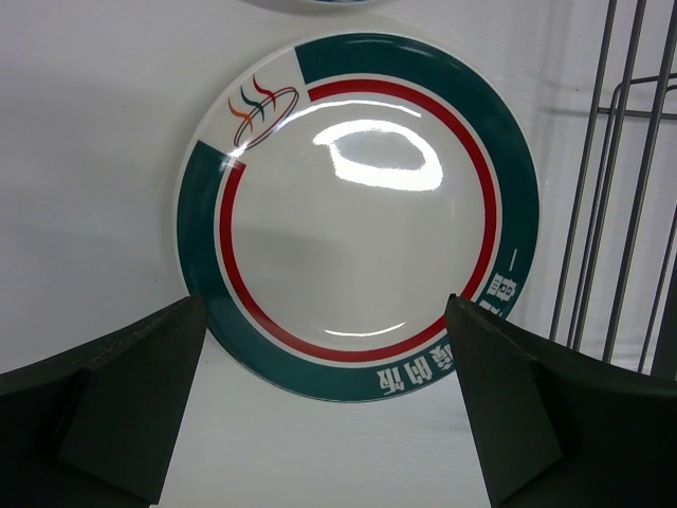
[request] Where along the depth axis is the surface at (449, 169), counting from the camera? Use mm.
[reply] Around 235 millimetres
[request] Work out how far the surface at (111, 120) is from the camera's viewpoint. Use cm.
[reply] Around 20.0 centimetres
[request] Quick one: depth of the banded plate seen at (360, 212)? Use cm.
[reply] Around 23.2 centimetres
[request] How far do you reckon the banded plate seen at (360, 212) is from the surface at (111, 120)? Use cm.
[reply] Around 13.3 centimetres
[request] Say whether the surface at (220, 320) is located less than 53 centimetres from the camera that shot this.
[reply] Yes
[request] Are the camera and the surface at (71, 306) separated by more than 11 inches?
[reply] No
